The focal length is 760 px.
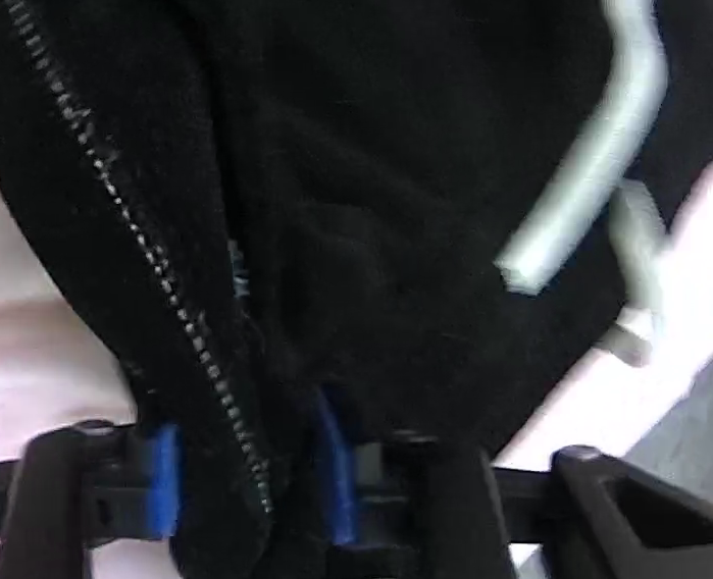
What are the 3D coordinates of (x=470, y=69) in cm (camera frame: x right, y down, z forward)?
(4.2, -7.8, 26.4)

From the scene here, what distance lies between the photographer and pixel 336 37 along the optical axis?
0.23 metres

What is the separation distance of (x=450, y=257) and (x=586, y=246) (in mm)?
76

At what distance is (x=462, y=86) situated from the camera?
0.26 metres

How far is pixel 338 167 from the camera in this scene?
228 mm

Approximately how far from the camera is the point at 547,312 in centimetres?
28.7

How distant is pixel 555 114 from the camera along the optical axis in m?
0.29

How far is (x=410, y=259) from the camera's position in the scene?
244 millimetres

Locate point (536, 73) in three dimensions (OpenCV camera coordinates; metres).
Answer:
(0.071, -0.082, 0.282)

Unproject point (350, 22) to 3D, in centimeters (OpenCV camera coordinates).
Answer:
(-0.1, -8.4, 23.1)

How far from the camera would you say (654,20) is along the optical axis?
31.7cm

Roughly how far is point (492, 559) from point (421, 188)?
0.19 metres

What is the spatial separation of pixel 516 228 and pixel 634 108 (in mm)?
86

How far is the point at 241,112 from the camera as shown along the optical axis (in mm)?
195

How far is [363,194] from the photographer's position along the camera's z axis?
0.23m

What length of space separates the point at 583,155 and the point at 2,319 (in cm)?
22.1
